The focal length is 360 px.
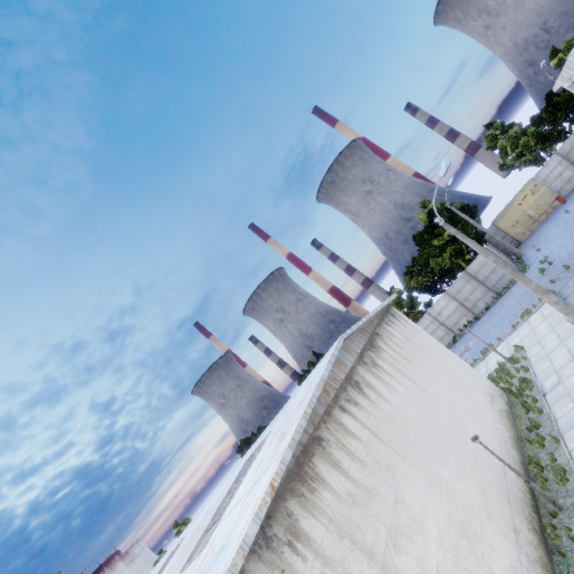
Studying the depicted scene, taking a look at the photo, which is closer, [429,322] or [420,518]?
[420,518]

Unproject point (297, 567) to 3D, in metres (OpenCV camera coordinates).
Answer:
(0.23, 5.28, 6.81)

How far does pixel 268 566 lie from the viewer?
6.58 m

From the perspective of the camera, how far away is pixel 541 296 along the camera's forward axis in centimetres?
1553

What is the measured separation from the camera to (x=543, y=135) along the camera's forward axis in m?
37.0

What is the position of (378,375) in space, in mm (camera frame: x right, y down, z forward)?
(3563, 3407, 13679)

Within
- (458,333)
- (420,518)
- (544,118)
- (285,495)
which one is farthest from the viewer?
(544,118)

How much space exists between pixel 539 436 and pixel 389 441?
331 inches

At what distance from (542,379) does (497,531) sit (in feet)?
32.8

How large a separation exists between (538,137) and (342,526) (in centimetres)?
4566

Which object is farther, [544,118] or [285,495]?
[544,118]

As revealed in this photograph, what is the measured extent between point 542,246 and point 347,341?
2722cm

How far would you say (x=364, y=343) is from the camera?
598 inches

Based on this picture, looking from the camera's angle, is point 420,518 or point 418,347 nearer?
point 420,518

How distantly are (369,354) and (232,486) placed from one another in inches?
278

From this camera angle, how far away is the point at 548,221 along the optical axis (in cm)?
3498

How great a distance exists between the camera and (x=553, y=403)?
50.5 ft

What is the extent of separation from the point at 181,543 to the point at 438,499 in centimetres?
1218

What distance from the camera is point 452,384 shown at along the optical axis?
16.5m

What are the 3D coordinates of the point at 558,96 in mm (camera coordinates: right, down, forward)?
(28894, -20145, 36360)

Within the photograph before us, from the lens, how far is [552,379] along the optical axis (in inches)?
653

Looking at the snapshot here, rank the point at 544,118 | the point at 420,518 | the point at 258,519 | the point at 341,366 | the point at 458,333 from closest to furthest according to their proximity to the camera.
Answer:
the point at 258,519 < the point at 420,518 < the point at 341,366 < the point at 458,333 < the point at 544,118

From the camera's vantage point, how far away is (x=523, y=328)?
2322 centimetres
